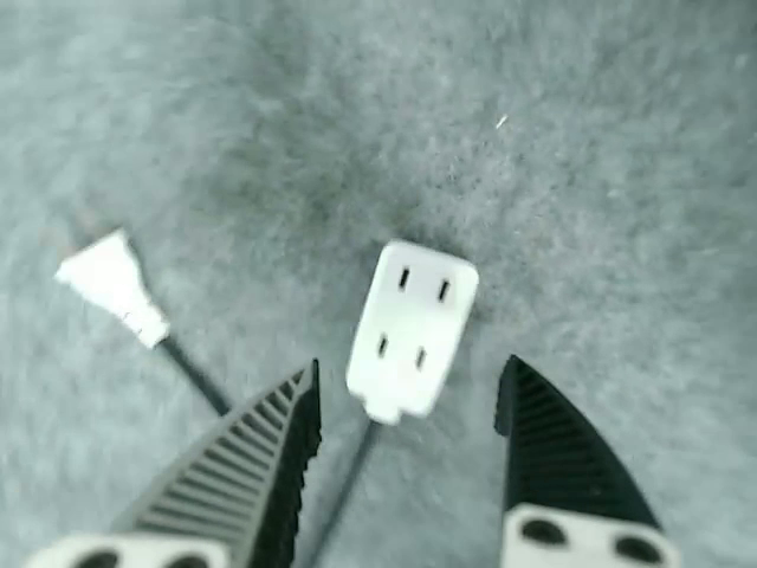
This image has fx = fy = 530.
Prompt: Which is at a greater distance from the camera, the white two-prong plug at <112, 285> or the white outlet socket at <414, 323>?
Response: the white two-prong plug

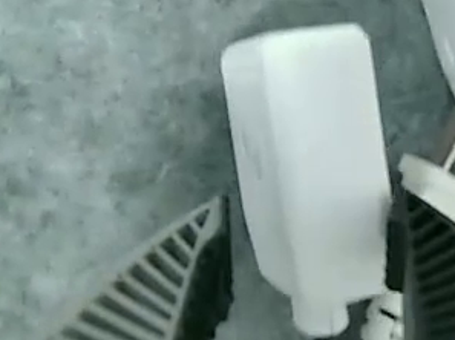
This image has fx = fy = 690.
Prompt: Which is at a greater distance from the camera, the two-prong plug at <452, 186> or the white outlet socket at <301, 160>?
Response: the two-prong plug

